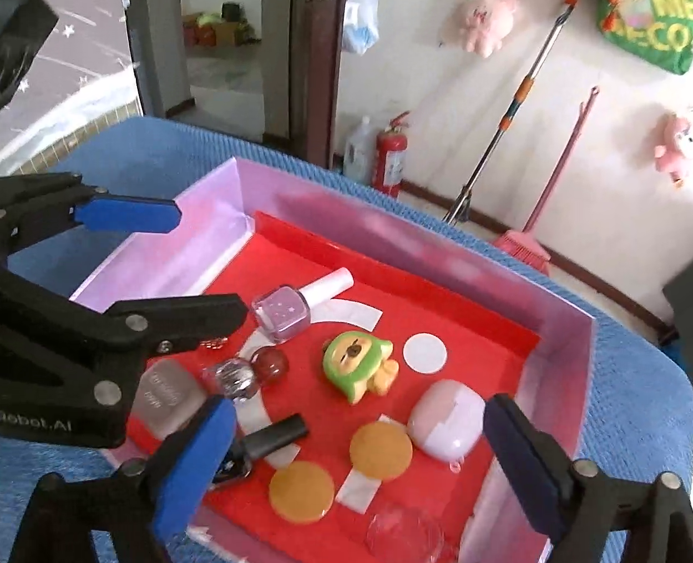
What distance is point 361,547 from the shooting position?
0.520 ft

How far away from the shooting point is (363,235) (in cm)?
25.5

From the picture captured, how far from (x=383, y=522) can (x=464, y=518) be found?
0.173 feet

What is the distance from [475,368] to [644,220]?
4.159 ft

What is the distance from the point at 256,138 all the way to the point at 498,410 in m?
2.083

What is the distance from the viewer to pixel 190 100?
2.081 meters

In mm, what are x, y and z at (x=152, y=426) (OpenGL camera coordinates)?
(-125, -90, -178)

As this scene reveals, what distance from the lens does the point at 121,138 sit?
442 millimetres

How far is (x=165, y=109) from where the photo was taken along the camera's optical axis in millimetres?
1927

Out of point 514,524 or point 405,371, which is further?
point 405,371

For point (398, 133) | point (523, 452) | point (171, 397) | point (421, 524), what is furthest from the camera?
point (398, 133)

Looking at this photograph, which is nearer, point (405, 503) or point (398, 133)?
point (405, 503)

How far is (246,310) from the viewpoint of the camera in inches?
4.99

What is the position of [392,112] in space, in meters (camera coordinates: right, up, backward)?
(0.182, 0.693, -1.267)

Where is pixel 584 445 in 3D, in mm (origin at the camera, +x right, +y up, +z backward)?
(190, -128, -199)

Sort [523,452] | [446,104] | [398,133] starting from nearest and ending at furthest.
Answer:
1. [523,452]
2. [446,104]
3. [398,133]

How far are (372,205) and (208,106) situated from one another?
261.9 cm

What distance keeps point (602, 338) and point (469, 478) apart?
0.663ft

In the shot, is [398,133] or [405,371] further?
[398,133]

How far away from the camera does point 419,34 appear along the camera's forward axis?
0.963 metres

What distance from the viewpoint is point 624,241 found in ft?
3.350

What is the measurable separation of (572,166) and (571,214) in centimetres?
21.4

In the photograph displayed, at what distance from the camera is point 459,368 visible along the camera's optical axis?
0.233 metres
